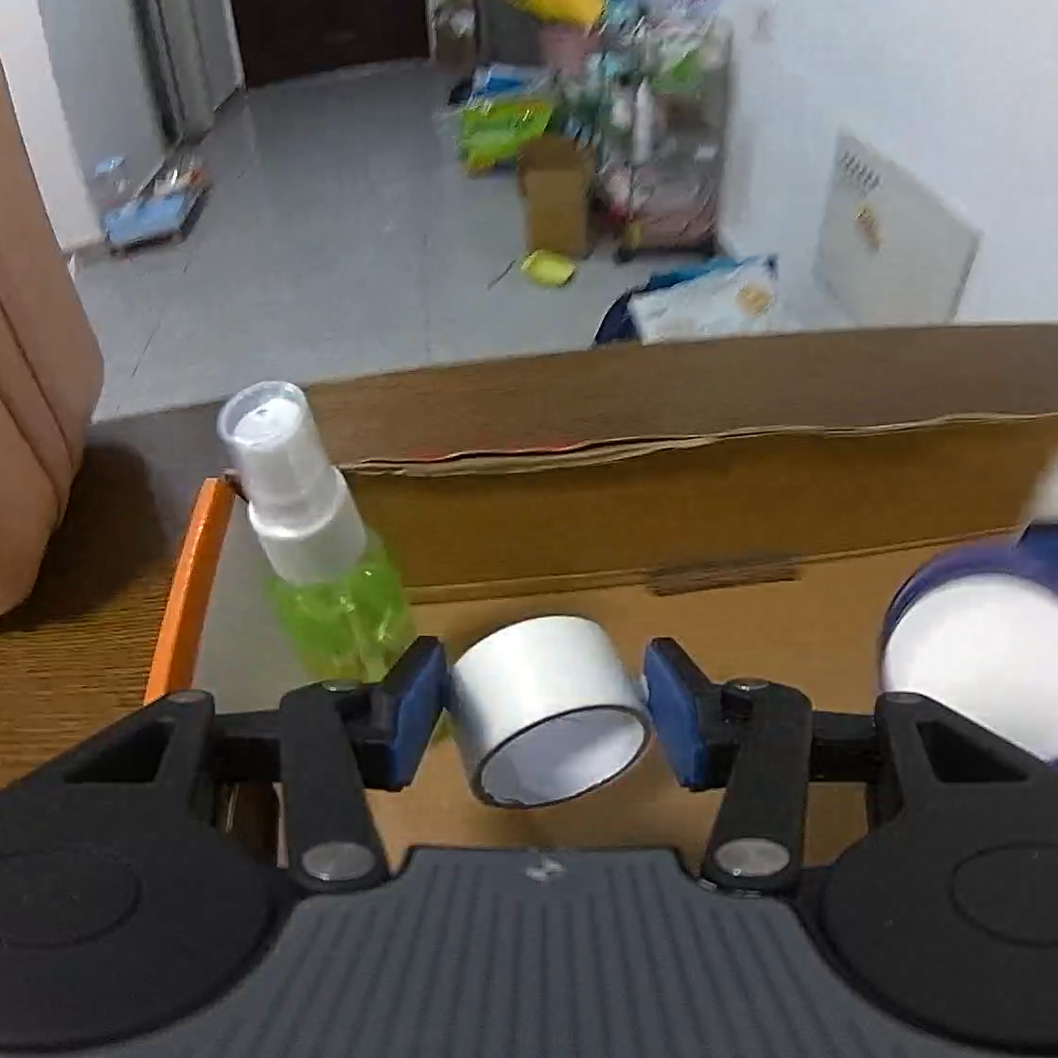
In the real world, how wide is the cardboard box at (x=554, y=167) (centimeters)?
17.3 cm.
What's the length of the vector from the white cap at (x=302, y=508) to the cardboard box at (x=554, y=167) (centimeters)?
182.4 cm.
